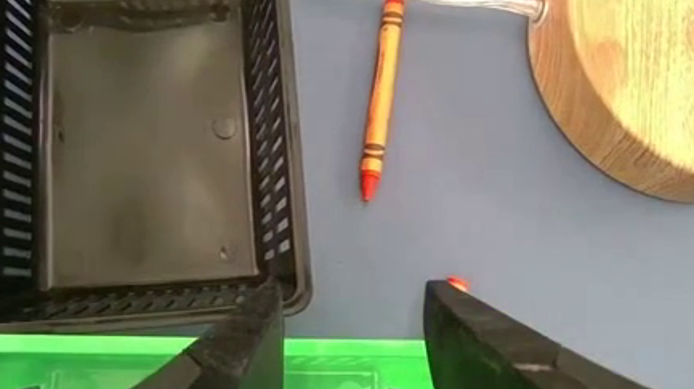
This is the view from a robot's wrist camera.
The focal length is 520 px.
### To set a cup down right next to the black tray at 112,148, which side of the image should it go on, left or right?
left

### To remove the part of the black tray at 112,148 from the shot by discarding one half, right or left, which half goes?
left

